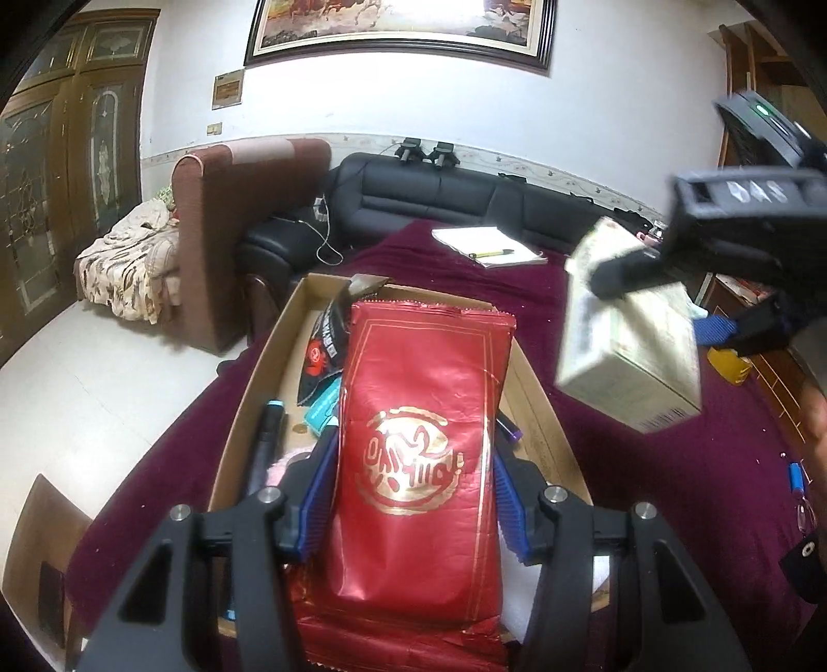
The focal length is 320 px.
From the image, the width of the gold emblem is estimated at 0.033 m.
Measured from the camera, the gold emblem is 0.099 m away.
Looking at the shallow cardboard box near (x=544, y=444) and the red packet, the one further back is the shallow cardboard box.
